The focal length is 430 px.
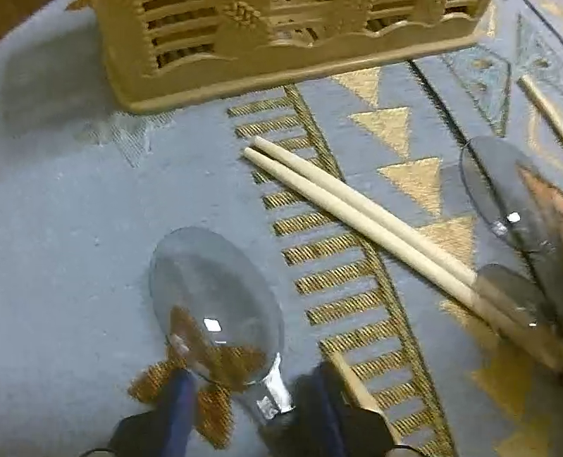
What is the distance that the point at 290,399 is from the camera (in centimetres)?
12.5

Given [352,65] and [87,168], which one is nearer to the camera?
[87,168]

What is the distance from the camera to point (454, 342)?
0.443 feet

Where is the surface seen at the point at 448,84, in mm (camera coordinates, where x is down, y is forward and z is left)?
(-69, 185, -78)

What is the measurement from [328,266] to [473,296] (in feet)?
0.175

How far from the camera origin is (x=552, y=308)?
0.142 metres

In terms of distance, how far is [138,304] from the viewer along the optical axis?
13.4 centimetres

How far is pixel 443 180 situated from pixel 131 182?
11.9 cm

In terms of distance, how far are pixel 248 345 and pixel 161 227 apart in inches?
1.99

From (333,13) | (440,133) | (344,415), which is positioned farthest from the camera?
(440,133)

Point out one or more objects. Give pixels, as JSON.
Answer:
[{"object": "clear plastic spoon", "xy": [215, 315]}]

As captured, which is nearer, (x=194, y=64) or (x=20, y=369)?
(x=20, y=369)

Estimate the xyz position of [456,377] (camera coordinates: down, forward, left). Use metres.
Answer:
(0.048, 0.130, -0.059)

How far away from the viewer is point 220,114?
167mm

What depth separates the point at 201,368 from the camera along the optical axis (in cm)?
12.7

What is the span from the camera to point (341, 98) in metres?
0.175

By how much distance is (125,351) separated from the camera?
0.127 m

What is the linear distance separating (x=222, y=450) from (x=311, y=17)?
15.3 centimetres
